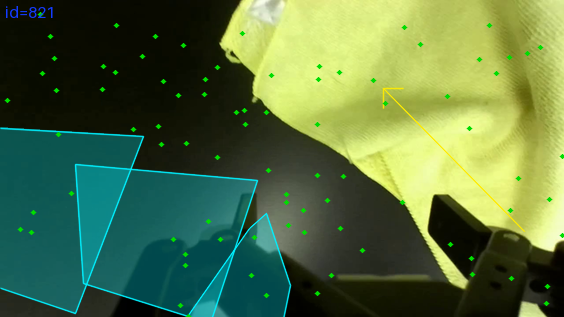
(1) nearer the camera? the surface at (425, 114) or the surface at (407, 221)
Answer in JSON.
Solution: {"answer": "surface at (425, 114)"}
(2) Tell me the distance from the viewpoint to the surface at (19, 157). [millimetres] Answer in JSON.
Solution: {"answer_mm": 270}
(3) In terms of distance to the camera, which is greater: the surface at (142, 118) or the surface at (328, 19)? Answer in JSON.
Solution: {"answer": "surface at (142, 118)"}
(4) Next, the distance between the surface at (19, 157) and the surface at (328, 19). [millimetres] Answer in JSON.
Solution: {"answer_mm": 271}
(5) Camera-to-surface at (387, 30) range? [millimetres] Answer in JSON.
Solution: {"answer_mm": 198}
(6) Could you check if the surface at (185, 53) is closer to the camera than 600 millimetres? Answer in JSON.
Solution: {"answer": true}
